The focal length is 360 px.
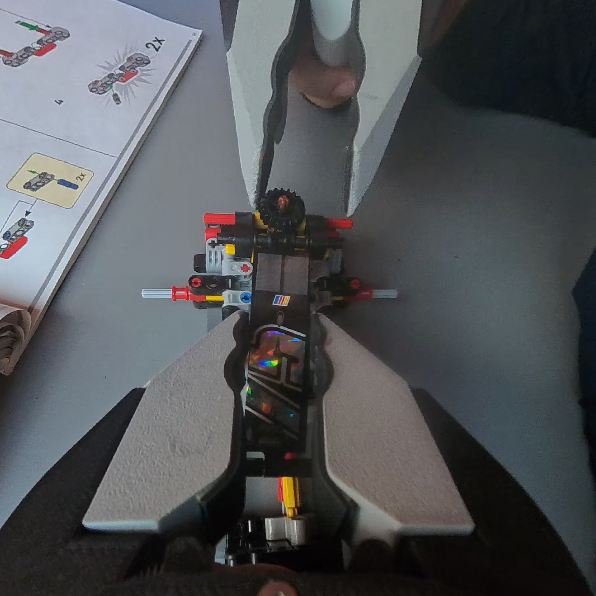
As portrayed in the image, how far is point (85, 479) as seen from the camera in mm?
65

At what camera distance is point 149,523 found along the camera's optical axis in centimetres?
5.7

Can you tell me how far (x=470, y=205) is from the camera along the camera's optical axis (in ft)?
0.891

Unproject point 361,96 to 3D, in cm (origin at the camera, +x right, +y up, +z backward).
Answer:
(2.5, 7.9, -16.3)

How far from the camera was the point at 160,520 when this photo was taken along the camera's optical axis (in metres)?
0.058

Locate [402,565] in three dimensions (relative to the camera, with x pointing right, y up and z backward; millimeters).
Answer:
(18, -46, -57)

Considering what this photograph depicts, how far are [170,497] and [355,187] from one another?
14.1 cm

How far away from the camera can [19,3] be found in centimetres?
27.4

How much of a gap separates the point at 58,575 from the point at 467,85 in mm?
364

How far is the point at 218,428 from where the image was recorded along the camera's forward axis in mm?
78

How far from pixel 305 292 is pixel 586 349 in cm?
18.8

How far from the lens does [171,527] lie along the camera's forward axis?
57 mm

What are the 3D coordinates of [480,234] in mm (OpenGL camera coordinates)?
(122, 40, -261)

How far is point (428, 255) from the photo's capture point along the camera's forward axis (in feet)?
0.803

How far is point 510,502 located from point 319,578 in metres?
0.040

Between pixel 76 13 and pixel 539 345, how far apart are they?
0.382m

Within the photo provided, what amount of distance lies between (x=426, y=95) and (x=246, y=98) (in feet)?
0.662

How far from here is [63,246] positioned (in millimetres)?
197
